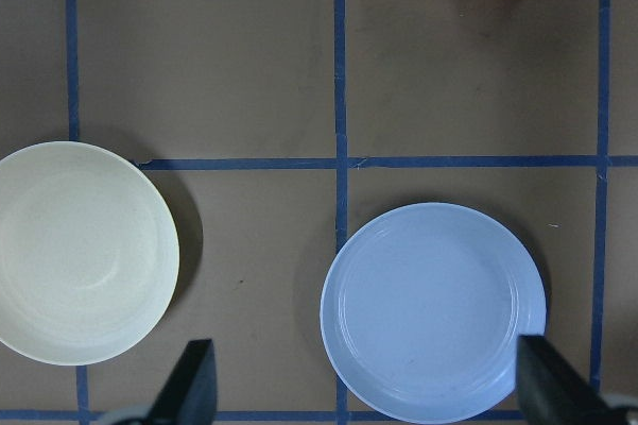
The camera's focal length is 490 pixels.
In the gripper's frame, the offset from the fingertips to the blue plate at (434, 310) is 8.9cm right, 10.6cm down and 29.1cm forward.
